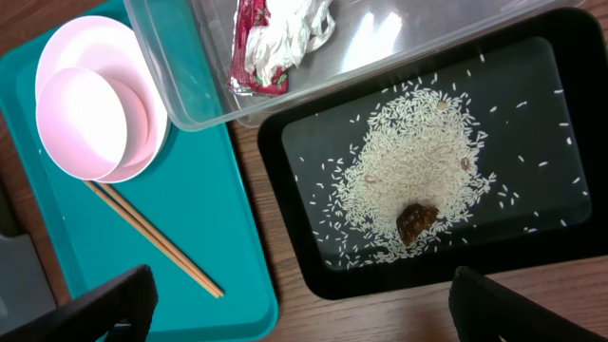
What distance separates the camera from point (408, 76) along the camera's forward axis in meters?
0.28

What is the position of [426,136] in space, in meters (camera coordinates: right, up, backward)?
(0.115, 0.031, -0.285)

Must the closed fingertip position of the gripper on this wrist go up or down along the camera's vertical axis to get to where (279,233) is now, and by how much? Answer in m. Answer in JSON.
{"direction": "down", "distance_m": 0.036}

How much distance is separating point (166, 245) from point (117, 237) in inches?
3.24

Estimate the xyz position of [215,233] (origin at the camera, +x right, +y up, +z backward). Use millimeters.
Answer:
(-102, -75, -365)

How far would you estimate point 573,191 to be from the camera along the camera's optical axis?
264 millimetres

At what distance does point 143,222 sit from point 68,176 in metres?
0.13

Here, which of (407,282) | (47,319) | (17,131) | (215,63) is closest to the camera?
(47,319)

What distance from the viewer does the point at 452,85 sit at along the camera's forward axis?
273 millimetres

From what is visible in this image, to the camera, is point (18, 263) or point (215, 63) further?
point (18, 263)

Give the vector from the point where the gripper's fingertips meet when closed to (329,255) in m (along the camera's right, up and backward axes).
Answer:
(0.030, -0.058, -0.239)

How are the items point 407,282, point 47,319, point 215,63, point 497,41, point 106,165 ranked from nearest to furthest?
point 47,319 < point 497,41 < point 407,282 < point 215,63 < point 106,165

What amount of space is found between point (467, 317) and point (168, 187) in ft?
1.16

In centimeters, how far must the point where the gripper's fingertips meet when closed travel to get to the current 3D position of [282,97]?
14.6

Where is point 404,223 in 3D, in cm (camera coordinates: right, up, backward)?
(9.5, -5.0, -28.4)

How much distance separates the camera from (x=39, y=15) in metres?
0.38

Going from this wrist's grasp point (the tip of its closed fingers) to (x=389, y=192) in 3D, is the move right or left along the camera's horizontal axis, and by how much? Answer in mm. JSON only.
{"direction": "right", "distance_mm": 86}

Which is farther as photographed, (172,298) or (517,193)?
(172,298)

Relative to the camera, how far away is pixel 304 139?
1.042 feet

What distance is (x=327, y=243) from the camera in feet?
1.09

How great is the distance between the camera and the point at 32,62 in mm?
392

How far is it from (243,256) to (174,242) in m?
0.09

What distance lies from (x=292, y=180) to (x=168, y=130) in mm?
154

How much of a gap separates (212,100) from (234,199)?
112 millimetres

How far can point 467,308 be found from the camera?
85 mm

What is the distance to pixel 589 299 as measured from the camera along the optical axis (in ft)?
0.90

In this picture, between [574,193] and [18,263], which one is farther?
[18,263]
